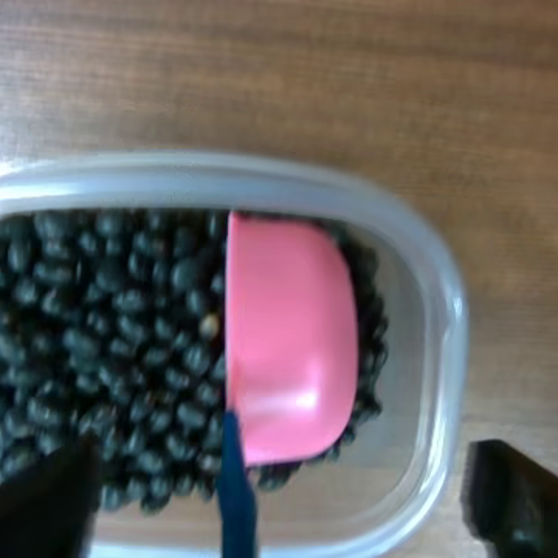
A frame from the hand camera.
Operator: Spatially speaking, is the gripper on the right-hand side of the bowl at x=349, y=509?
Robot: No
Operator: Does the bowl at x=349, y=509 have to move farther from or closer to the camera to get to the pink scoop at x=290, y=296?
Robot: Closer
Operator: Which way does the bowl at x=349, y=509 have to go in the picture to reach the pink scoop at x=290, y=296? Up or down?
Robot: Up
